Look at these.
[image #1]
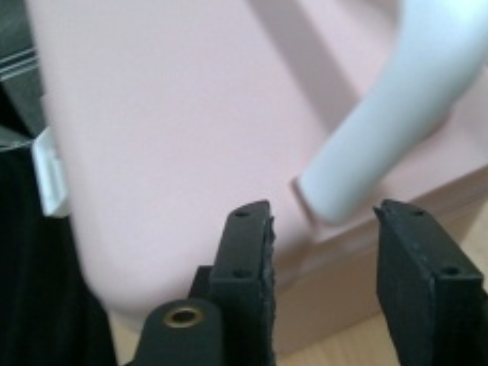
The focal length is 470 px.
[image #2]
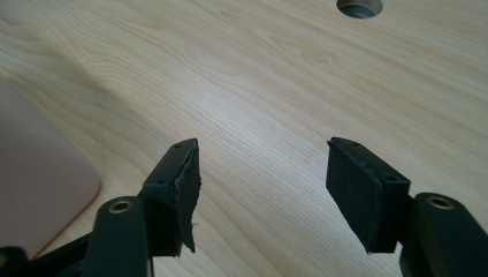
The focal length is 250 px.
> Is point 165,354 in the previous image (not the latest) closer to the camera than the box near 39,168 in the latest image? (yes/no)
yes
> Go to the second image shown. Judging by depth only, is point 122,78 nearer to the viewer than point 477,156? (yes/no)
no
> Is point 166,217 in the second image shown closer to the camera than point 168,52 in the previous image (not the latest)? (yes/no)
yes
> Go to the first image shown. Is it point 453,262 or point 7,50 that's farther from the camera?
point 7,50
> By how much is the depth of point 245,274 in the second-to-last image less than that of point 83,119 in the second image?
6.3 inches
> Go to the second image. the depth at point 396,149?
7.7 inches
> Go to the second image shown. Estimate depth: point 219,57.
10.3 inches
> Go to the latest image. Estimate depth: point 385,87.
8.8 inches
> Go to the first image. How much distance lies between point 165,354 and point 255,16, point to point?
7.1 inches
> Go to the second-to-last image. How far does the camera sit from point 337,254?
6.5 inches
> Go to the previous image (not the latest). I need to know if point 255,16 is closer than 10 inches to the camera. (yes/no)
yes
